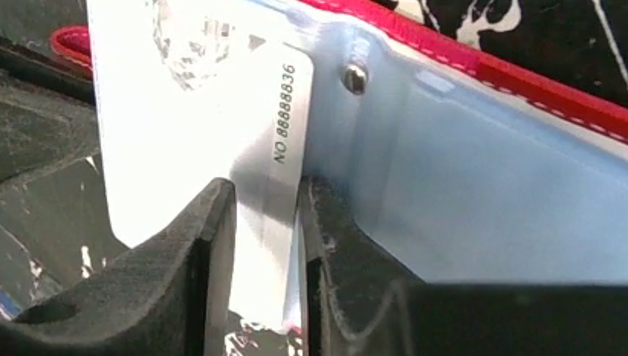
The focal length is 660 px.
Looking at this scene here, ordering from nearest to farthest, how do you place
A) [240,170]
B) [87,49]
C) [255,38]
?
[255,38], [240,170], [87,49]

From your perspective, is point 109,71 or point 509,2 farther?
point 109,71

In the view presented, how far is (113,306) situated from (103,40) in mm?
93

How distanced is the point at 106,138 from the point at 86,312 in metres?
0.10

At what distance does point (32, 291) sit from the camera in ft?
1.09

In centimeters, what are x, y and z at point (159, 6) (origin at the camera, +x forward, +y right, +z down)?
(13.7, -3.3, -3.6)

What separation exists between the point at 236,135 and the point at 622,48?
7.9 centimetres

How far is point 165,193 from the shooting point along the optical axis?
6.71 inches

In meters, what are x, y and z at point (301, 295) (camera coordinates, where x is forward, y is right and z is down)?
(0.162, -0.003, 0.028)

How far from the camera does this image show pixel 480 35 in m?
0.11

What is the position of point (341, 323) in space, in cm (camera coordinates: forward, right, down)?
(6.7, 0.3, 1.4)

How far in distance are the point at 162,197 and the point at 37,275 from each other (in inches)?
6.82

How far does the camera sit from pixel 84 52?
0.584 ft

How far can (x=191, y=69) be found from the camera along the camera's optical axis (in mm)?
141

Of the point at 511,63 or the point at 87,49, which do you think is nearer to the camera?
the point at 511,63

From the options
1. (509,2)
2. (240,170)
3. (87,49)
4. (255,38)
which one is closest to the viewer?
(509,2)

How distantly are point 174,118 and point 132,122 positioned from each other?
15 millimetres

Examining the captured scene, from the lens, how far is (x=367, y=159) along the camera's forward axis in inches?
5.12

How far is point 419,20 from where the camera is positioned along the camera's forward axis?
0.385ft

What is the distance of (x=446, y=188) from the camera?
122 mm

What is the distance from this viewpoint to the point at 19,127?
15.6 cm

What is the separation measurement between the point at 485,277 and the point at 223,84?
0.211ft

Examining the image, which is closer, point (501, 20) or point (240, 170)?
point (501, 20)
